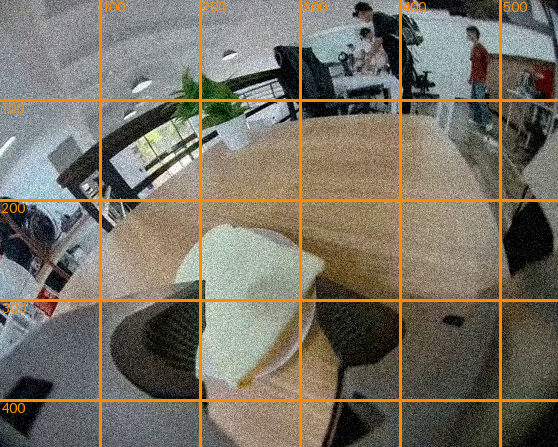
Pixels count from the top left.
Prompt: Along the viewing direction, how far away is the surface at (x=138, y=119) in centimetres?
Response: 41.2 cm.

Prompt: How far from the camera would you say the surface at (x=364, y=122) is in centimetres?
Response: 36.3 cm.

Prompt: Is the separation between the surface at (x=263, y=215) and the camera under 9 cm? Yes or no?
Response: No.

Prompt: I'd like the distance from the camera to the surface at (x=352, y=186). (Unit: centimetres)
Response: 21.8 cm.

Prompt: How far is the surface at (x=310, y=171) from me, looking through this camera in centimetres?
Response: 27.1 cm.

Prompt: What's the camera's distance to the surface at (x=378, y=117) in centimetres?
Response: 36.6 cm.

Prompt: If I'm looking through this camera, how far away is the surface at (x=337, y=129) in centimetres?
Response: 37.6 cm.

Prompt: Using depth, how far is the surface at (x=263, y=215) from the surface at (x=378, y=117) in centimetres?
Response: 45.8 cm.

